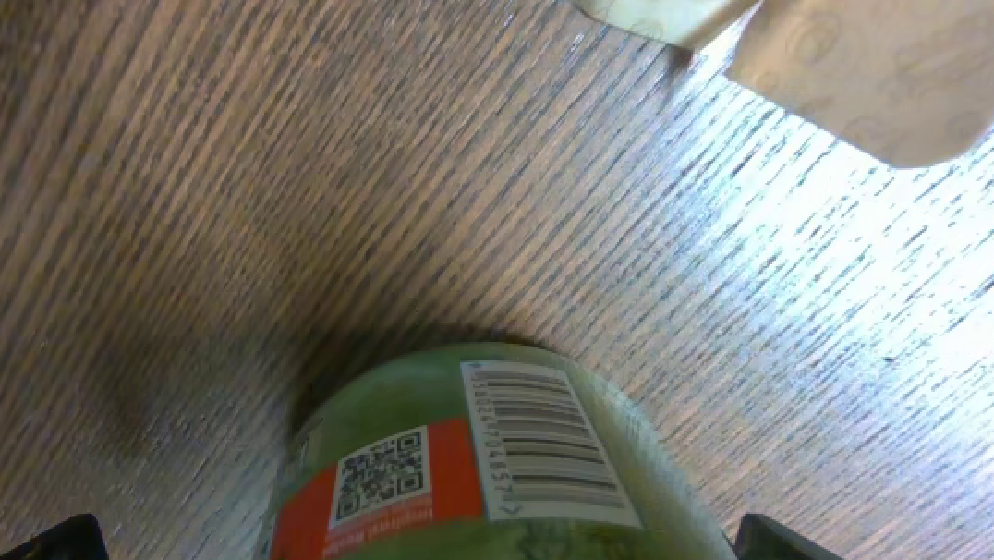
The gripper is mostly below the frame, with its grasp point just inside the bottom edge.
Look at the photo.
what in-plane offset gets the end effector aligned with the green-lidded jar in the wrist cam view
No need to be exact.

Right 1cm and up 3cm

